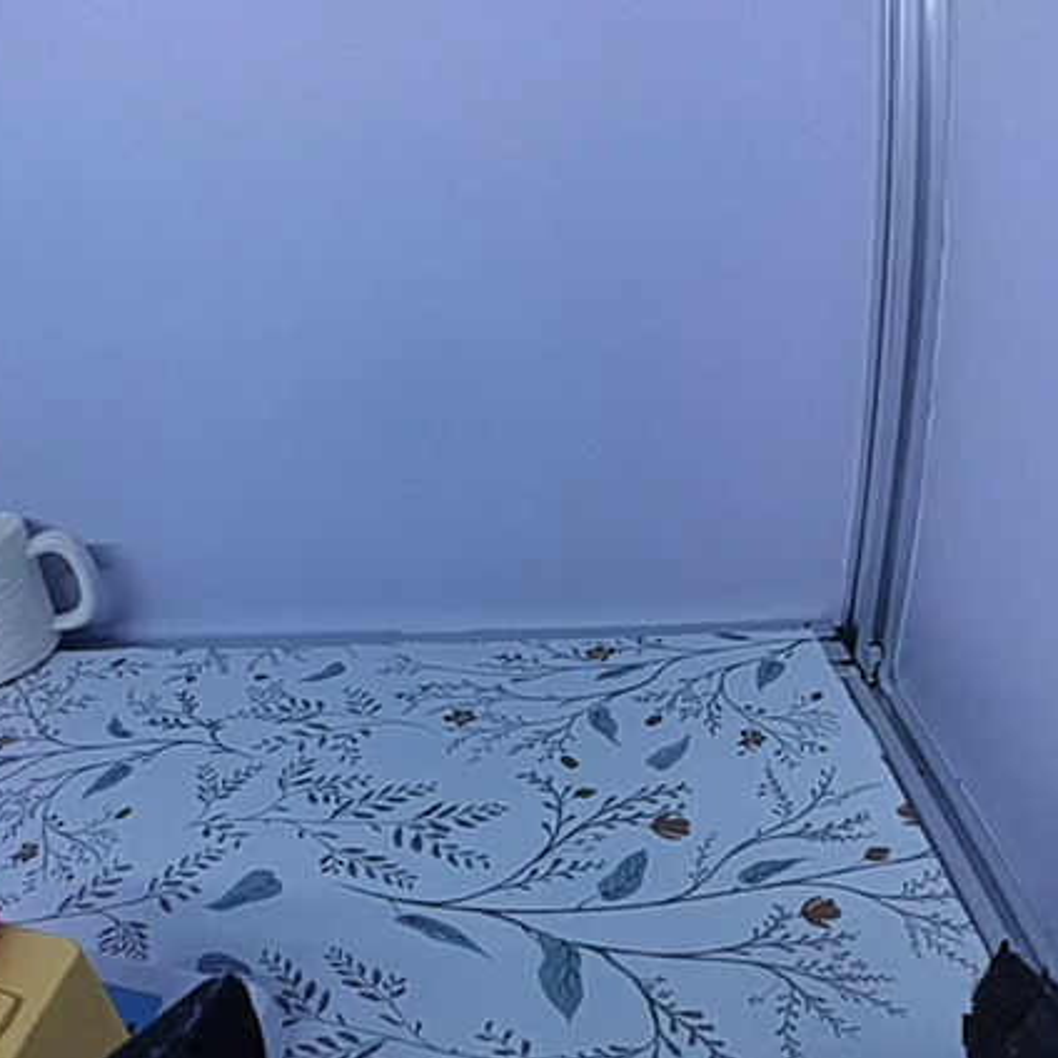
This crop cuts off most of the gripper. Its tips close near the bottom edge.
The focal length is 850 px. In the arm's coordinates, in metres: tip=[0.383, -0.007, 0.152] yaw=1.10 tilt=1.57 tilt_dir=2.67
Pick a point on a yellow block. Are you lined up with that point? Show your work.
Yellow block: at (11, 1044)
Where the gripper would land if it went straight down: below the image
Gap right in the image ≈ -0.131 m
Gap up in the image ≈ 0.020 m
Image right, in the arm's axes = (cos(yaw), sin(yaw)) = (cos(1.10), sin(1.10)) = (0.454, 0.891)
Image up, in the arm's axes = (-sin(yaw), cos(yaw)) = (-0.891, 0.454)
Move = gap right * image right + gap up * image up = -0.131 * (0.454, 0.891) + 0.020 * (-0.891, 0.454) = (-0.077, -0.108) m
New position = tip + move = (0.383, -0.007) + (-0.077, -0.108) = (0.306, -0.115) m
Distance to move = sqrt((-0.077)^2 + (-0.108)^2) = 0.133 m
Lined up (within 0.02 m)? 0.133 >= 0.02, so no
